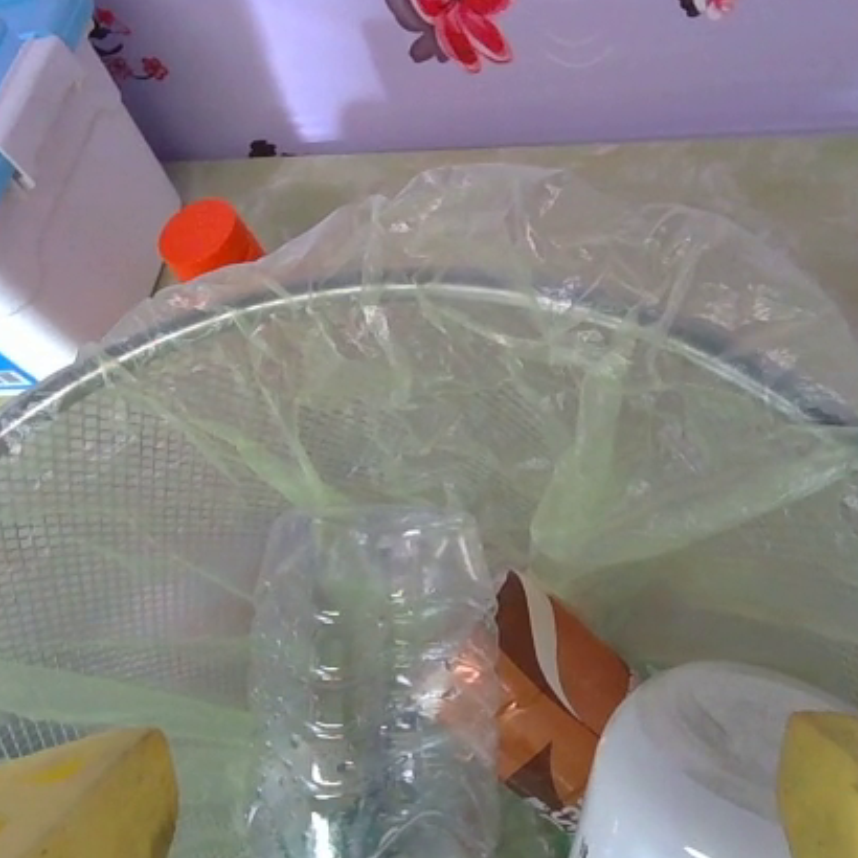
down or up in the image to bring the gripper closer to the white bottle located at (x=706, y=827)?
Answer:
Down.
Which way in the image, up or down, should the robot move the bin located at (x=57, y=503) to put it at the white bottle located at (x=706, y=827)?
Answer:
Down.
right or left: where does the bin located at (x=57, y=503) have to go to get to the white bottle located at (x=706, y=827)?
Answer:
Right.
